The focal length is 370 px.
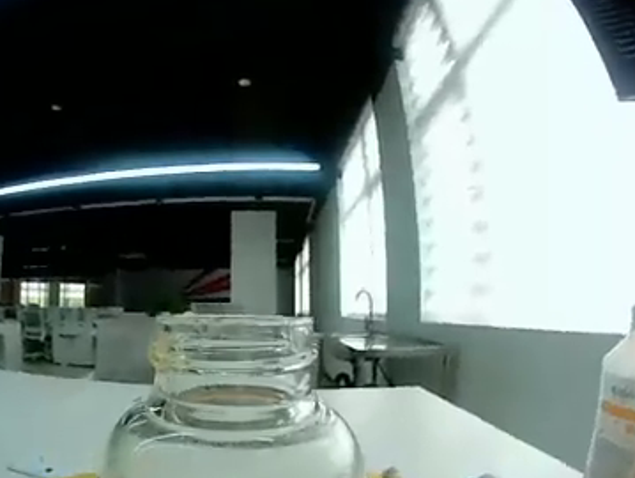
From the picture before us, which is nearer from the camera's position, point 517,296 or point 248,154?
point 517,296

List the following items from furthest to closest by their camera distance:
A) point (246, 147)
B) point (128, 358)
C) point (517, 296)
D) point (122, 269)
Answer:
point (122, 269)
point (246, 147)
point (128, 358)
point (517, 296)

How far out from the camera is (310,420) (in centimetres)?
8.1

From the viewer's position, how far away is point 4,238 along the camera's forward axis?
13.595 feet

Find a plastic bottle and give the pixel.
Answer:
[618,466]

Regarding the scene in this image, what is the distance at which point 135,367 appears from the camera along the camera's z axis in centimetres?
222.6

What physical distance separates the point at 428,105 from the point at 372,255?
152.2 centimetres

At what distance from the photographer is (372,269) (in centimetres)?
317.2

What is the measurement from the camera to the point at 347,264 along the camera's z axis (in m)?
4.03

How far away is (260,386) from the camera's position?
0.254 ft

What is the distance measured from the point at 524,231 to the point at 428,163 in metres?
0.92

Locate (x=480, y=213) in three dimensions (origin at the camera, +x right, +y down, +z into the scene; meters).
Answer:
(0.696, -0.129, 1.493)

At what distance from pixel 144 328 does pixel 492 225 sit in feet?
7.46

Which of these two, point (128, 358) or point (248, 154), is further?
point (248, 154)

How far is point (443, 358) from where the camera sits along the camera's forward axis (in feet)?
5.37

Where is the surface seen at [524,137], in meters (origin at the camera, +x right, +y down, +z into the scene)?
(0.761, -0.391, 1.181)

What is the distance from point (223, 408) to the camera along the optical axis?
0.241ft

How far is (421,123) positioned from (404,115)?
0.30 metres
